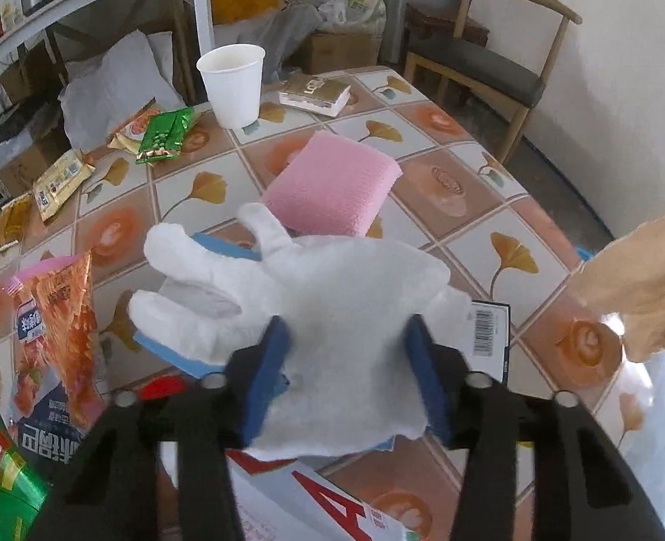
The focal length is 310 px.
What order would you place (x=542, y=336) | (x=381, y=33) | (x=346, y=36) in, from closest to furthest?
1. (x=542, y=336)
2. (x=346, y=36)
3. (x=381, y=33)

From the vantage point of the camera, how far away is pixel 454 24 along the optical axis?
870 mm

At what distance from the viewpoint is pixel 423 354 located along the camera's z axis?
96 millimetres

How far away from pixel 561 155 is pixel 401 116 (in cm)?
116.4

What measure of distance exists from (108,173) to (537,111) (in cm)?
152.1

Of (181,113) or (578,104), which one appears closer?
(181,113)

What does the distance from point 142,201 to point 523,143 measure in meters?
1.503

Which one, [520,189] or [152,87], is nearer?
[520,189]

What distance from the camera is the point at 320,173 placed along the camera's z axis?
0.779ft

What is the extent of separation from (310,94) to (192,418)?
0.349 meters

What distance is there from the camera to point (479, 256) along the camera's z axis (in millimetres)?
235

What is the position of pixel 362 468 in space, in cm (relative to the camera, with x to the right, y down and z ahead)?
(1.6, 11.6, 15.3)

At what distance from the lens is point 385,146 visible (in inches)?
12.11

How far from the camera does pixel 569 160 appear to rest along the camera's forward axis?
0.974m

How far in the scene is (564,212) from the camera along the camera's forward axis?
0.943 m

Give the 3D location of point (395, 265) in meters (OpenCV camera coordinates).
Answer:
(0.027, -0.002, 0.132)

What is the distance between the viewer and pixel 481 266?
0.229 metres

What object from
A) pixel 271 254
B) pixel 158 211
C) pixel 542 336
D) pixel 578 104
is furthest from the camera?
pixel 578 104

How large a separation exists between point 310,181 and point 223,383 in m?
0.185

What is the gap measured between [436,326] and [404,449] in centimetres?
9.3

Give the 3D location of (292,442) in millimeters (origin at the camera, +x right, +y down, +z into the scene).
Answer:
(-16, 66, 106)

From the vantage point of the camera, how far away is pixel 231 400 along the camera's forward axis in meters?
0.075
